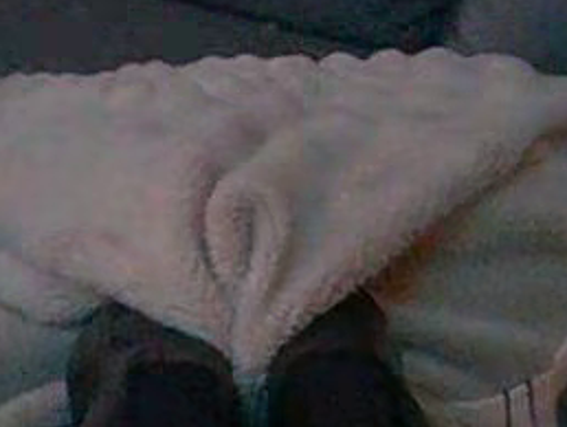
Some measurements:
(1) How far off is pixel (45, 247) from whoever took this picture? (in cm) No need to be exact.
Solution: Around 10 cm.
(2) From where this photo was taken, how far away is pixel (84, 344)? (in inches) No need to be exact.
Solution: Around 3 in.
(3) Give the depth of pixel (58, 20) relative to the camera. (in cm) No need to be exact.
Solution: Around 52 cm.
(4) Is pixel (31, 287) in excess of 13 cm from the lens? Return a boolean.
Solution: False
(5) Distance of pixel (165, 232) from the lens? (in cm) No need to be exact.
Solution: Around 9 cm.
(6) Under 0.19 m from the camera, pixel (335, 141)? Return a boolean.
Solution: True
